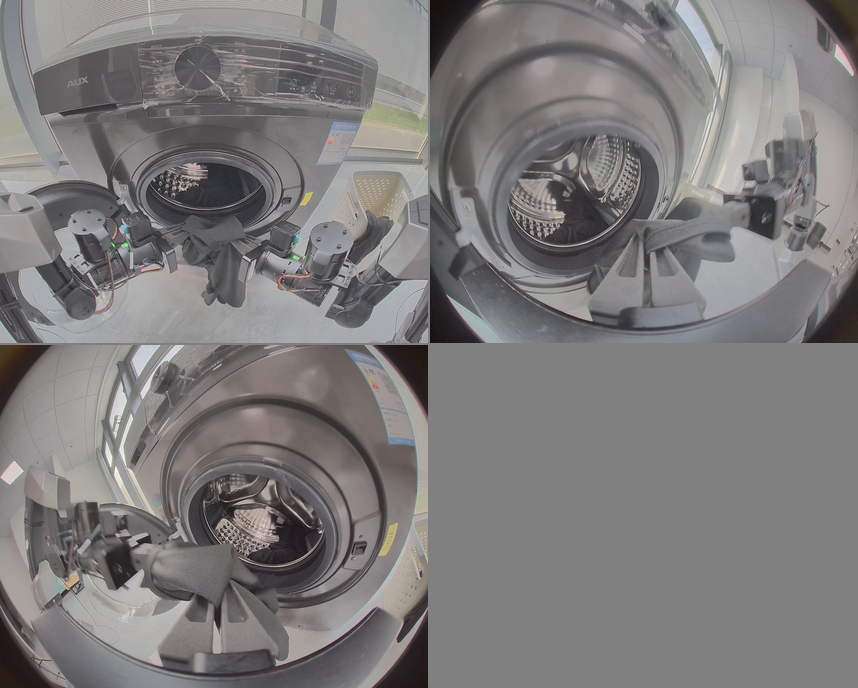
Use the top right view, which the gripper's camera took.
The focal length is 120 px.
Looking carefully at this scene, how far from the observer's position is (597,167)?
18.41 inches

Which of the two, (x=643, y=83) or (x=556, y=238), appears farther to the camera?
(x=556, y=238)

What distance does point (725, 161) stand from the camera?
1.915m

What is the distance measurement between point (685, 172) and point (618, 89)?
285 mm

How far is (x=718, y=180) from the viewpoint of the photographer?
2052 millimetres

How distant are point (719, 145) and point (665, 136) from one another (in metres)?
2.261

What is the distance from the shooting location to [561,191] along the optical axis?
41.3 cm

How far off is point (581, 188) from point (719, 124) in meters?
2.306

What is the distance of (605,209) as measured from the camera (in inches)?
18.34

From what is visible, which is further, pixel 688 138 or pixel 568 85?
pixel 688 138

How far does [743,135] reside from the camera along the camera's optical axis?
163.3 cm

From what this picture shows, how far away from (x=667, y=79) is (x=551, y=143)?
7.05 inches

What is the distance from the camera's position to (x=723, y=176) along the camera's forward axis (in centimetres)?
197.7

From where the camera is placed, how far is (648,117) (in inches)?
6.60

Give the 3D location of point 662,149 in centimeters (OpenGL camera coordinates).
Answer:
(3.7, 4.3, -22.2)

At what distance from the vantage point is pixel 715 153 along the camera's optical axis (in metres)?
2.008

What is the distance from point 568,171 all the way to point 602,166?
0.153m

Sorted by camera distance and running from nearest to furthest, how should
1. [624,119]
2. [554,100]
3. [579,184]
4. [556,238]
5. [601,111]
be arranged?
[554,100] < [601,111] < [624,119] < [556,238] < [579,184]

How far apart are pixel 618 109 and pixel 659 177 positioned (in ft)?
0.535

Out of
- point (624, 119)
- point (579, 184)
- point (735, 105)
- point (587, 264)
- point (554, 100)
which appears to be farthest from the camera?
point (735, 105)

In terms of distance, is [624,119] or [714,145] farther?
[714,145]

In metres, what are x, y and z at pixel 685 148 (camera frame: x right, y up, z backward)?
(0.104, 0.057, -0.279)

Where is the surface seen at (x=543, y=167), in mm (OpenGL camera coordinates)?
(-325, 13, -301)
